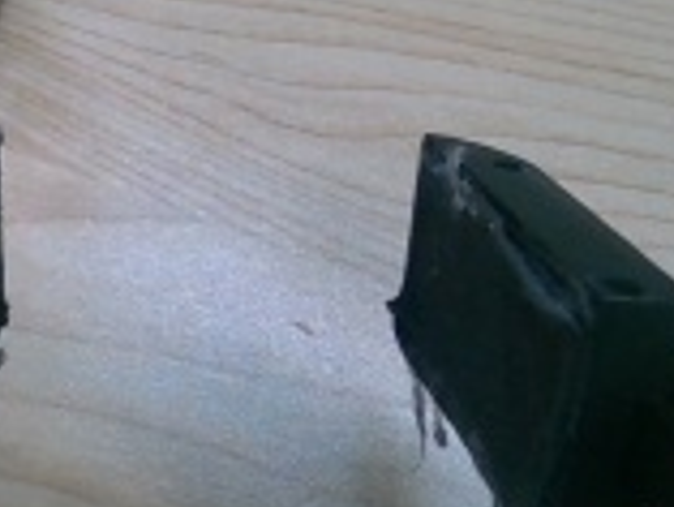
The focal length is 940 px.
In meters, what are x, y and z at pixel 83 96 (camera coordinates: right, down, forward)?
(-0.043, -0.027, 0.153)

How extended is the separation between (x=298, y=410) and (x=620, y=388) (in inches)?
2.29

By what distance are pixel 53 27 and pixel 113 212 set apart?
0.04 metres

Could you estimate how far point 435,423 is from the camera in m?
0.13

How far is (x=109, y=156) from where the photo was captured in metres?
0.15

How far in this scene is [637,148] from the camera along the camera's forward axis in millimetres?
153

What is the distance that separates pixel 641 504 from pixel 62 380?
3.05 inches

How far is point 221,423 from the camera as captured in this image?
0.13 meters

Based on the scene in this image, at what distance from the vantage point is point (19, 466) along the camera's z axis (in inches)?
4.82

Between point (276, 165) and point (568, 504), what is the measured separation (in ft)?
0.26

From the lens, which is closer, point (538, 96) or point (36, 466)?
point (36, 466)

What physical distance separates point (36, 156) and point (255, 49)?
4.2 cm

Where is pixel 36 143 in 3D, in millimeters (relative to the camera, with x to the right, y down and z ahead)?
(-49, -18, 148)

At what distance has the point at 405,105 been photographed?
0.15 m

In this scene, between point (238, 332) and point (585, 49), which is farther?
point (585, 49)

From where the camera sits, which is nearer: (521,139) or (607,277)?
(607,277)

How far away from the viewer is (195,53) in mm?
159

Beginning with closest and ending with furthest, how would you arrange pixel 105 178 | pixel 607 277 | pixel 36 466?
pixel 607 277, pixel 36 466, pixel 105 178

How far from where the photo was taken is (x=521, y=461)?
0.282 feet

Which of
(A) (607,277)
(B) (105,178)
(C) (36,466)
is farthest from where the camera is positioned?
(B) (105,178)

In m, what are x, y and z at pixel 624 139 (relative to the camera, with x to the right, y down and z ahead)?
(0.042, -0.018, 0.154)

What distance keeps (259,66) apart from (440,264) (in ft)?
0.23

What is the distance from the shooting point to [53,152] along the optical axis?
0.15 m
